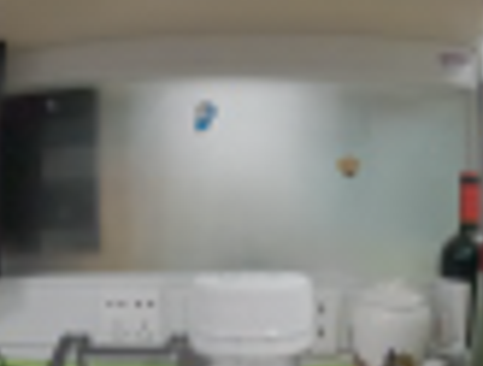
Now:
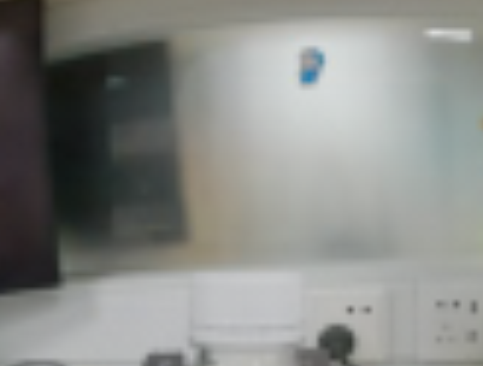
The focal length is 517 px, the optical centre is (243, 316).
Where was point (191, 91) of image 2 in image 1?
[111, 130]
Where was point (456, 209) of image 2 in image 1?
[313, 232]
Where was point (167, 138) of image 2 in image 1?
[89, 167]
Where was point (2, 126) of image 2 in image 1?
out of view
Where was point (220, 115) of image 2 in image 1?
[132, 151]
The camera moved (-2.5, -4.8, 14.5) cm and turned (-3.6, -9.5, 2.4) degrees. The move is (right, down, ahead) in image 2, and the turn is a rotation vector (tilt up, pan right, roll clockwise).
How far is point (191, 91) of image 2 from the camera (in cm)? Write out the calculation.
In image 1: (111, 130)
Lens distortion: too large to triangulate
Depth ≈ 51.1 cm
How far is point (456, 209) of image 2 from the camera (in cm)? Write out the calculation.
In image 1: (313, 232)
Lens distortion: too large to triangulate
Depth ≈ 50.3 cm
